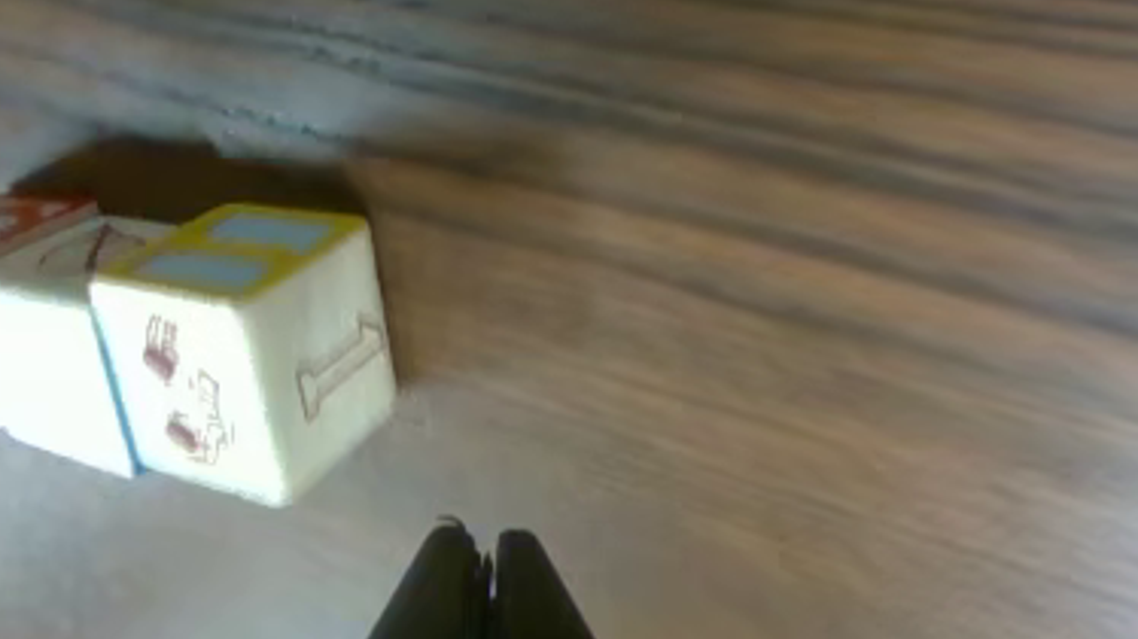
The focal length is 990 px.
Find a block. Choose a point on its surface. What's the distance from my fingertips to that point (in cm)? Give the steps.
Where the fingertips would meet: at (475, 578), depth: about 9.5 cm
Block: at (238, 311), depth: about 13.1 cm
Forward = object depth - fingertip depth = 13.1 - 9.5 = 3.6 cm
Right of the fingertips: about -3.2 cm
Down from the fingertips: about -2.2 cm
Straight-line distance = sqrt(forward^2 + right^2 + down^2) = sqrt(3.6^2 + (-3.2)^2 + (-2.2)^2) = 5.3 cm
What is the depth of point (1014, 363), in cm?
11.2
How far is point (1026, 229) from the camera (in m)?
0.107
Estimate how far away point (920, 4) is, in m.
0.105
